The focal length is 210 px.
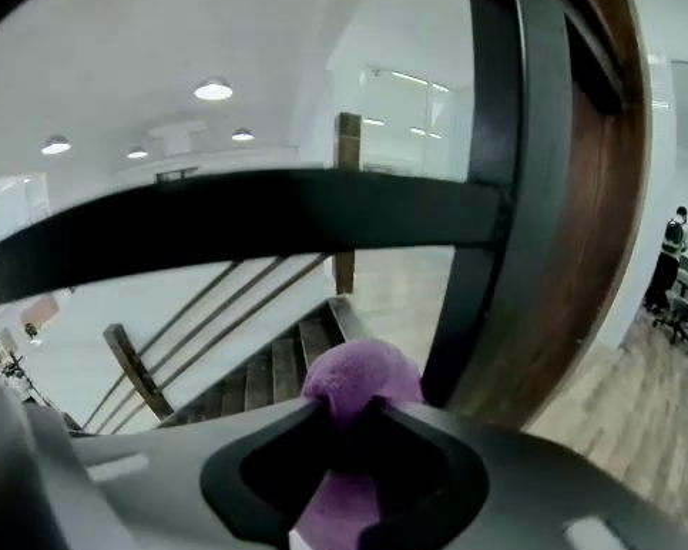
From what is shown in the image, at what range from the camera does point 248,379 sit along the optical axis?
1.40 metres

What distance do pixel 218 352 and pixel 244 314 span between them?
461 millimetres

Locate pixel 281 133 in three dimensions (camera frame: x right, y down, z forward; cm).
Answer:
(-189.7, -430.2, 580.5)

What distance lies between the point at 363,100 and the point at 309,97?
1117mm

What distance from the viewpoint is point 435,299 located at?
1657mm

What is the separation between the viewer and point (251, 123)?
5.28 meters

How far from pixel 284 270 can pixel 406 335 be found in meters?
0.97

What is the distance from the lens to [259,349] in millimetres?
1655

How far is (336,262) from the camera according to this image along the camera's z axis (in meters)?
1.55

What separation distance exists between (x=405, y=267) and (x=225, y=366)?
2078 mm

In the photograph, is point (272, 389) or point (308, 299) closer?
point (272, 389)

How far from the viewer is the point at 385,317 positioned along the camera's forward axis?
4.636 feet

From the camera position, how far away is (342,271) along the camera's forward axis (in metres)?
1.58

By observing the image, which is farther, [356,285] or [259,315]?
[356,285]

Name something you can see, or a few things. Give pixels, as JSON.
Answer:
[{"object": "wooden handrail", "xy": [346, 204]}]

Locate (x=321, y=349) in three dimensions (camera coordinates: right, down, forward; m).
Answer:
(-0.147, 0.472, 1.299)

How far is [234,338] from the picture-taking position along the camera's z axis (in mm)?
1607

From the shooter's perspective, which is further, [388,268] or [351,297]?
[388,268]
